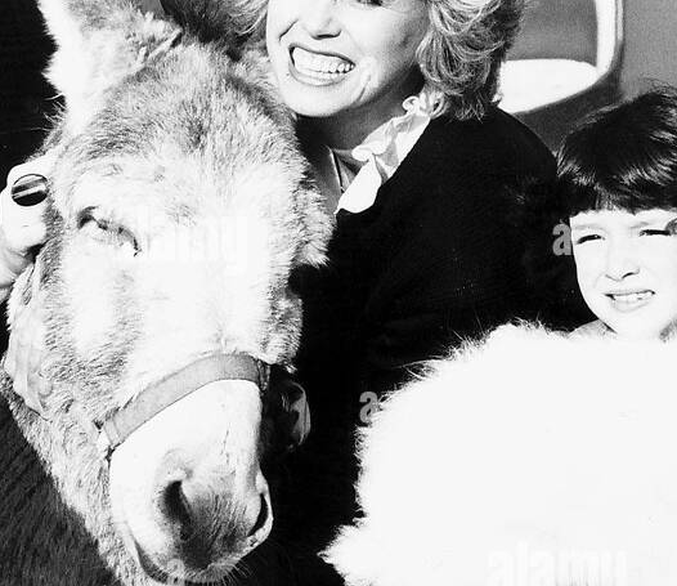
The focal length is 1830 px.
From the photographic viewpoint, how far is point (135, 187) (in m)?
2.51

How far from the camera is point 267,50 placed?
9.22 feet

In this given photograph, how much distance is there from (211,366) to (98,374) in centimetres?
22

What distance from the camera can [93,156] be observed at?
2.59m

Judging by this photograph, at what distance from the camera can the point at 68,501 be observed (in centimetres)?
284

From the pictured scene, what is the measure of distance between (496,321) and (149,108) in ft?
2.00

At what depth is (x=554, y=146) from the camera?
4.85 m

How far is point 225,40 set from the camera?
284 cm

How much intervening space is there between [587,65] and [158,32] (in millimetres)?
3101

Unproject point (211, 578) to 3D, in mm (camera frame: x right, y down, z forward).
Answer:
(-163, 368, 2352)

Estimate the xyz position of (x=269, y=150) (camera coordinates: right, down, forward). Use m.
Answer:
(-0.10, -0.20, 2.61)

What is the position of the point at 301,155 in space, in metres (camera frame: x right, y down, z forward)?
(-0.05, -0.20, 2.68)

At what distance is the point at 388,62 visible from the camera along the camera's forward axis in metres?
2.76

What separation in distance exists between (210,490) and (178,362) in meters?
0.20

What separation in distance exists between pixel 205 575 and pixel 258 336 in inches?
12.9

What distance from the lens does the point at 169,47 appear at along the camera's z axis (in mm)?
2740

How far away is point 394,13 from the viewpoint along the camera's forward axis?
275 centimetres

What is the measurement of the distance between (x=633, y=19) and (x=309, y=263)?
3909 millimetres
